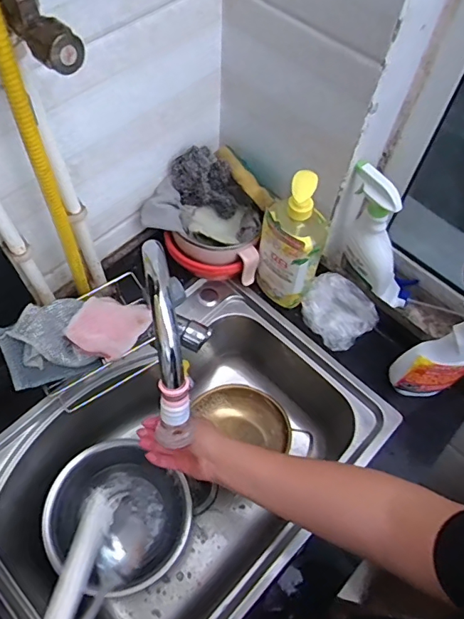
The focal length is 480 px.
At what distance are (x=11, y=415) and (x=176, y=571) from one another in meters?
0.379

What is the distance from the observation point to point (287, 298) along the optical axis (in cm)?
82.0

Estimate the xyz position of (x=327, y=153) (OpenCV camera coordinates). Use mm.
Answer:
(138, -225, 686)

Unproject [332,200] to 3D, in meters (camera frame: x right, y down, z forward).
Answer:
(0.156, -0.169, 0.737)

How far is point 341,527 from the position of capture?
1.465ft

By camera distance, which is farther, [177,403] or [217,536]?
[217,536]

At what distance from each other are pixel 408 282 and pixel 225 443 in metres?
0.515

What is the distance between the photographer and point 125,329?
62.4 centimetres

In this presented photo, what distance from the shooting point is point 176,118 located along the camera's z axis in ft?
2.388

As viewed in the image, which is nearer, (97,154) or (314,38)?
(314,38)

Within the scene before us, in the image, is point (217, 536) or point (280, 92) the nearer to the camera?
point (280, 92)

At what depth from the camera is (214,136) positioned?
816mm

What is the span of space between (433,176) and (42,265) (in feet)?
2.554

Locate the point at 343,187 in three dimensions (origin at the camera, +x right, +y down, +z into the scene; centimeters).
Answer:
(16.6, -18.2, 70.9)

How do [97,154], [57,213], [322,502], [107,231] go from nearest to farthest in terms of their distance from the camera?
1. [322,502]
2. [57,213]
3. [97,154]
4. [107,231]

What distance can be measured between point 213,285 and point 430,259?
39.2 centimetres

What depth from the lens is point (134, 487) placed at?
868mm

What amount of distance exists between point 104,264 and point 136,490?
1.352ft

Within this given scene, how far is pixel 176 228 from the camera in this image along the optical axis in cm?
77.2

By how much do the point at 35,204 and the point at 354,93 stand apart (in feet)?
1.410

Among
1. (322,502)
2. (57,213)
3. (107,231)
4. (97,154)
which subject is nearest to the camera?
(322,502)

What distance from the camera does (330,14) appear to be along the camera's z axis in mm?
541

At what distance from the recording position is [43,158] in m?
0.503
